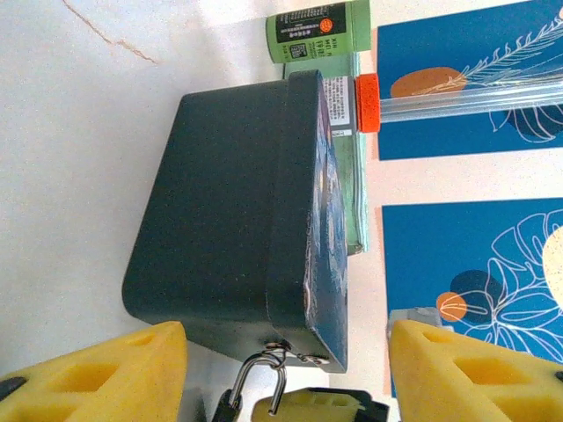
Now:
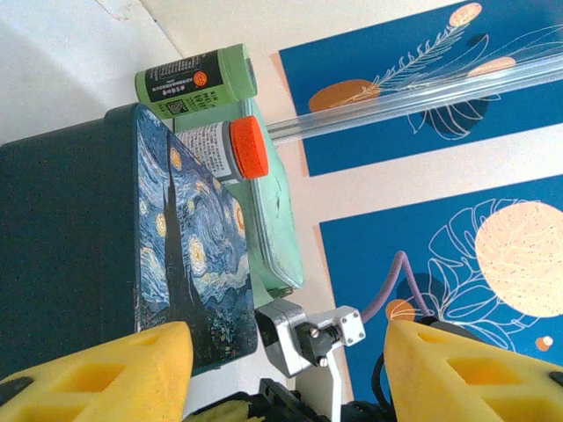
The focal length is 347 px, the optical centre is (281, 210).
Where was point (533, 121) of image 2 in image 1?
out of view
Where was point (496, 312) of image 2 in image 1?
[556, 323]
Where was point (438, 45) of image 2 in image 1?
[540, 39]
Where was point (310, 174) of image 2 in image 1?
[380, 158]
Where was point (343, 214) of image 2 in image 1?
[408, 200]
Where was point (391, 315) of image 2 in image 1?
[442, 306]
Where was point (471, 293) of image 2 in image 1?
[530, 299]
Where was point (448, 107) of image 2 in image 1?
[535, 109]
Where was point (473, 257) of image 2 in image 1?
[539, 263]
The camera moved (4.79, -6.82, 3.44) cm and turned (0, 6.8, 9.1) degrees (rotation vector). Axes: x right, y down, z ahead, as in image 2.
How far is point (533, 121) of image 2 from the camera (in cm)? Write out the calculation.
In image 1: out of view, so can't triangulate
Depth ≈ 76.1 cm
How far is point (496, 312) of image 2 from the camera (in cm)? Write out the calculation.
In image 1: (556, 323)
Lens distortion: small
Corrected for the turn = (556, 323) rotated by (0, -6.8, -9.1) degrees = (507, 276)
Disparity in y = 276 - 312 = -36 px
Pixels from centre = 276 - 210 = 66 px
Depth = (focal length * move down - pixels from centre * move ahead) / disparity = (347 * (-6.82) - 66 * 3.44) / (-36) = (-2366.54 - 227.04) / (-36) = -2593.58 / (-36) = 72.0 cm
